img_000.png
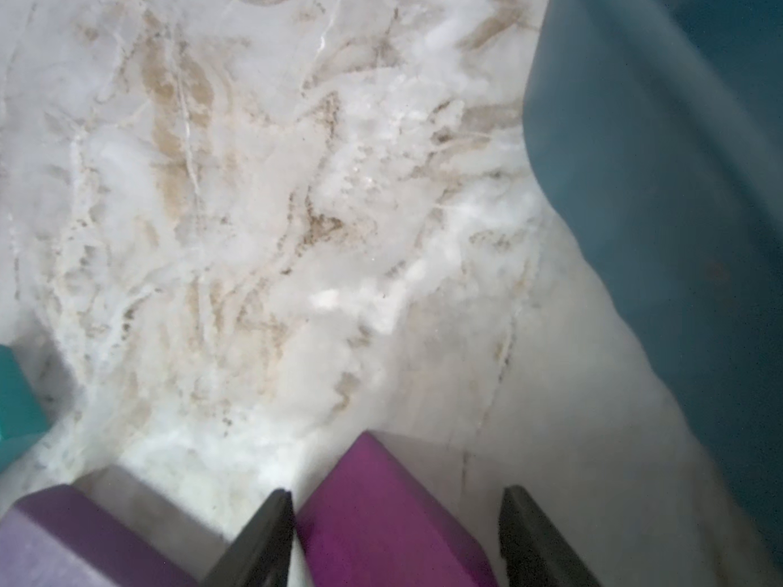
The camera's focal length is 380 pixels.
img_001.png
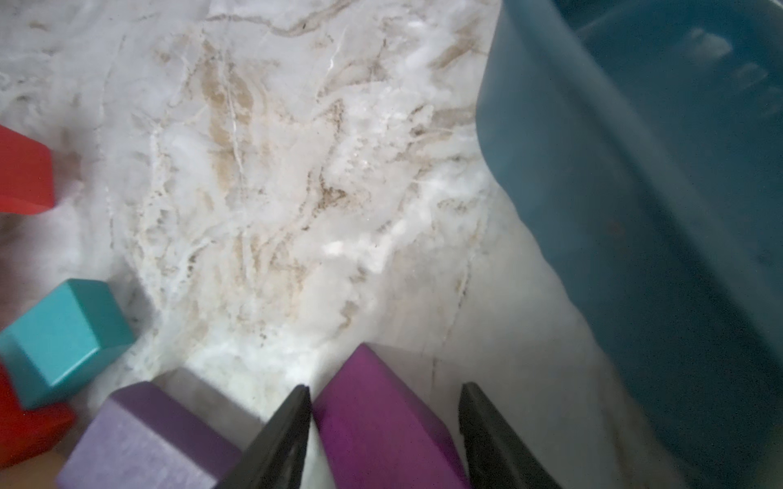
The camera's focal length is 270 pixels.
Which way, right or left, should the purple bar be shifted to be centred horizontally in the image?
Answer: right
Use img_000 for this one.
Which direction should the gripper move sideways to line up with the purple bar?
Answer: left
